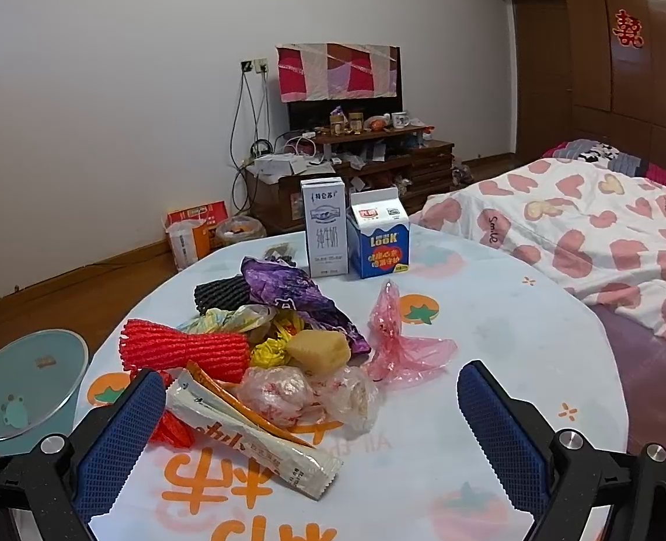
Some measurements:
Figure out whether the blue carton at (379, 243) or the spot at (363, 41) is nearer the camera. blue carton at (379, 243)
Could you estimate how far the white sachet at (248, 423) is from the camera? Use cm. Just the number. 25.5
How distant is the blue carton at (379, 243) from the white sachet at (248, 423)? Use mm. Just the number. 301
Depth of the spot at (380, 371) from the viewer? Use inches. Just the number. 12.2
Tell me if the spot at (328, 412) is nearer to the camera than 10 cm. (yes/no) No
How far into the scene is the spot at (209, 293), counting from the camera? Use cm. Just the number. 39.7
